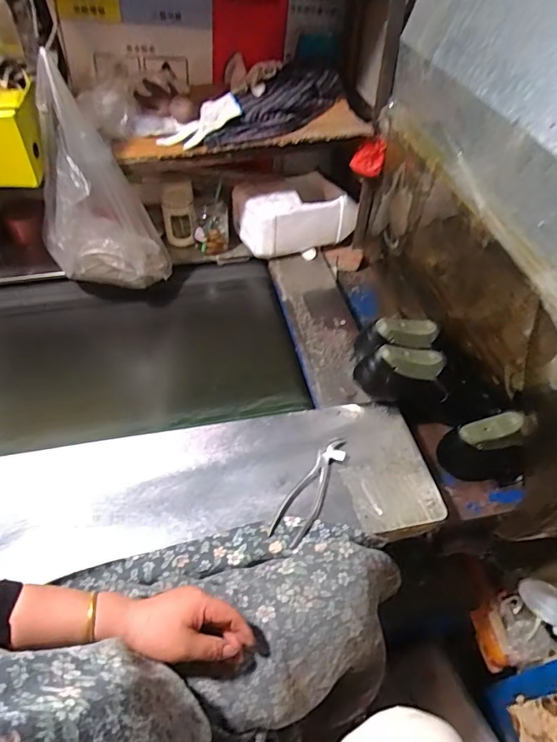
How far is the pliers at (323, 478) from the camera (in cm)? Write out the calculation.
Edges: (336, 439), (271, 536)
Real size across the view ~ 17.3 cm
Size in pixels = sqrt((336 - 271)**2 + (536 - 439)**2) = 117 px
Focal length ~ 470 px
Depth = focal length * real size / size in pixels = 470 * 17.3 / 117 = 69.5 cm
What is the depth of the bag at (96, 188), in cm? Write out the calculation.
Edges: (38, 53), (171, 274)
Real size across the view ~ 45.6 cm
Size in pixels = sqrt((171 - 38)**2 + (274 - 53)**2) = 258 px
Depth = focal length * real size / size in pixels = 470 * 45.6 / 258 = 83.1 cm
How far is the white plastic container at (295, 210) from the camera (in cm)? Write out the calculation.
Edges: (233, 224), (358, 205)
Real size across the view ~ 30.3 cm
Size in pixels = sqrt((358 - 233)**2 + (224 - 205)**2) = 126 px
Depth = focal length * real size / size in pixels = 470 * 30.3 / 126 = 113.0 cm
